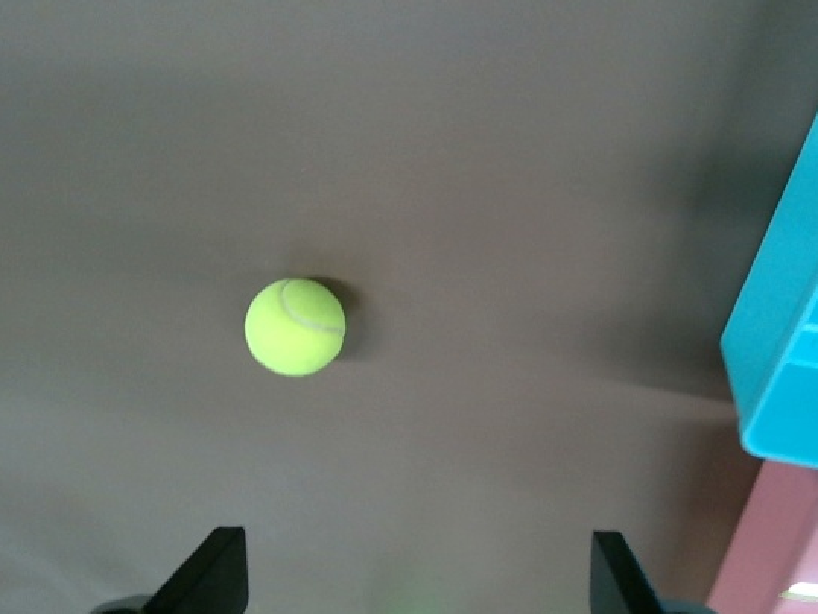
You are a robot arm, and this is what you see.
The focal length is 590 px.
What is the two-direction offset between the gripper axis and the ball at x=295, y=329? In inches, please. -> left: 3.7 inches and up: 1.4 inches
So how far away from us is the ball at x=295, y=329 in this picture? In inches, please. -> about 14.6 inches
